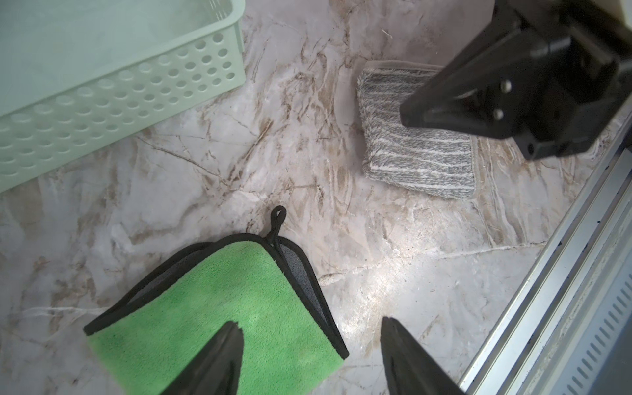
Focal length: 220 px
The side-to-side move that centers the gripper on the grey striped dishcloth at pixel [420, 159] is 11.8 centimeters to the right.
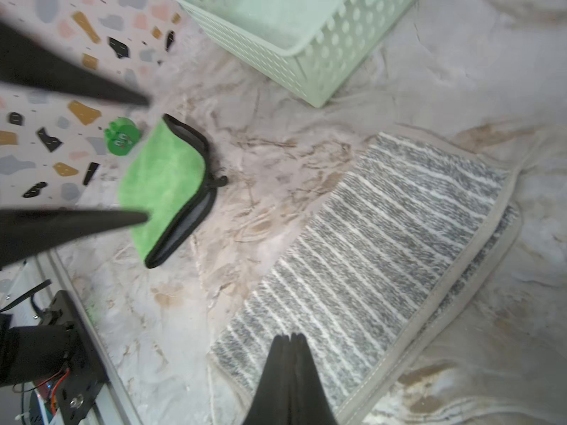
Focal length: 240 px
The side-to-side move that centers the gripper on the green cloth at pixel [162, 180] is 18.8 centimeters to the left.
